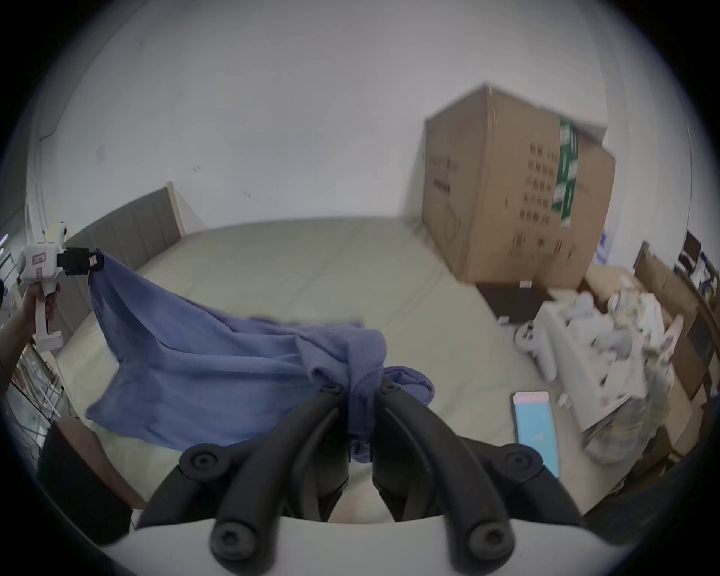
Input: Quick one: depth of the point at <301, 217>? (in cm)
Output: Approx. 107.4 cm
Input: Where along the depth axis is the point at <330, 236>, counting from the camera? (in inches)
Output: Approx. 32.1 in
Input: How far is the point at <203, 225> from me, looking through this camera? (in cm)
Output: Approx. 111.2 cm
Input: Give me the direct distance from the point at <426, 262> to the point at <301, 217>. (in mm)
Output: Approx. 746 mm
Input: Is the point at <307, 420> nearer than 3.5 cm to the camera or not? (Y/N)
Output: N
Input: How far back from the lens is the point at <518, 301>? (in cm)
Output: Approx. 46.3 cm
